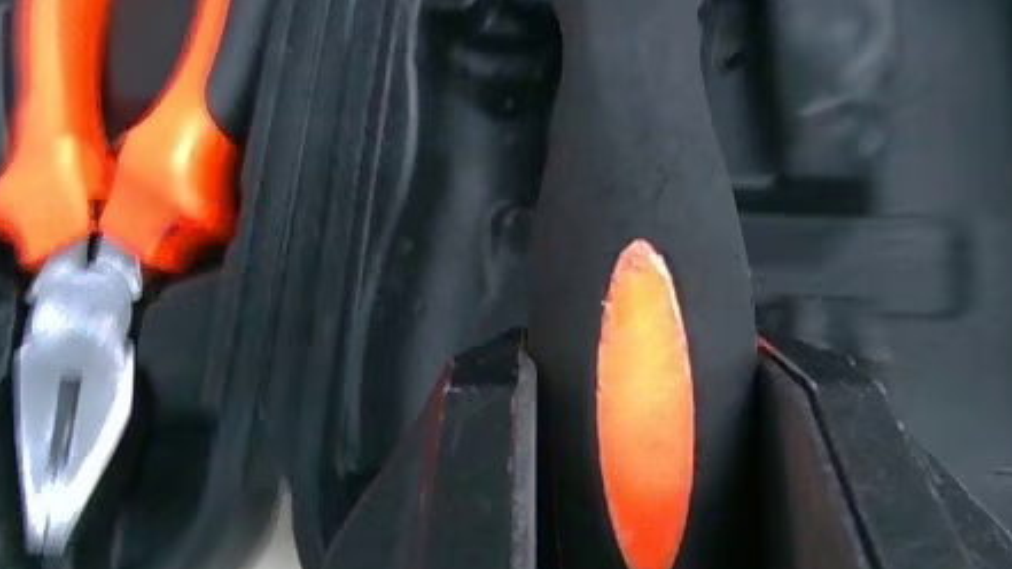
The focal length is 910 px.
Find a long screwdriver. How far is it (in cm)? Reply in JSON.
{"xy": [636, 285], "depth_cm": 8.0}
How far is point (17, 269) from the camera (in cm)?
15.1
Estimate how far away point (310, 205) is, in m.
0.149
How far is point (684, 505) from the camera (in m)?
0.076
